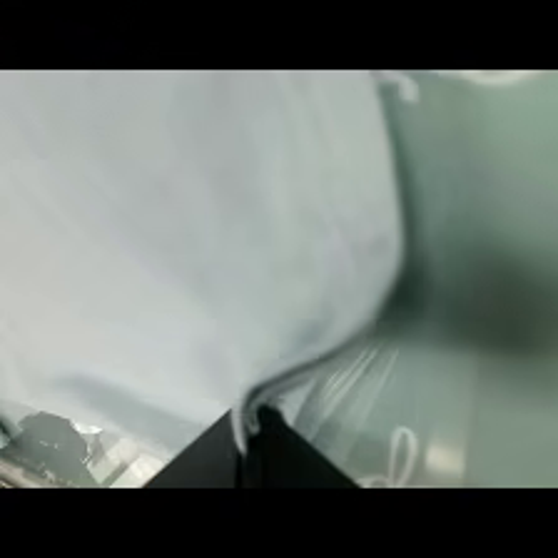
Query: Where along the depth axis is the spot at pixel (x=143, y=277), counting from the camera (inches)? No need to be exact. Digits only.
Result: 8
Query: How far from the spot at pixel (x=387, y=130) is the spot at pixel (x=544, y=404) (inches)? No need to be exact. Digits only.
Result: 3
Query: I need to know if the spot at pixel (x=504, y=462) is closer than 10 inches to the camera.
Result: yes
Query: Guess how far the spot at pixel (x=544, y=404) is from the lens. I need it in inches. No need to be exact. Digits only.
Result: 6
Query: So how far away from us is the spot at pixel (x=178, y=93) in this picture (inches)? No need to be exact. Digits only.
Result: 6
Query: Check whether the distance from the camera to the spot at pixel (x=454, y=193) exceeds 11 inches.
Result: no
Query: Estimate the camera's range to the spot at pixel (x=387, y=130). I need it in inches. No need to be exact. Digits only.
Result: 5
Query: How far does the camera sit from the spot at pixel (x=220, y=237) (inches)? No need to be exact. Digits only.
Result: 7
